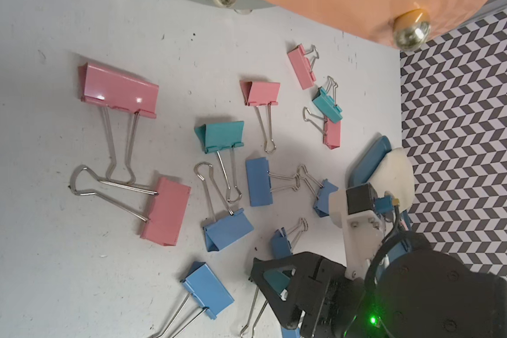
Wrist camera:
Q1. Would you mind estimating how wide the pink clip at (115, 90) is? Reply in plain English.
A1. The breadth of the pink clip at (115, 90) is about 26 mm.

Q2. Need depth of the pink clip at (115, 90) from the camera. Reply in plain English.
A2. The z-distance from the camera to the pink clip at (115, 90) is 228 mm.

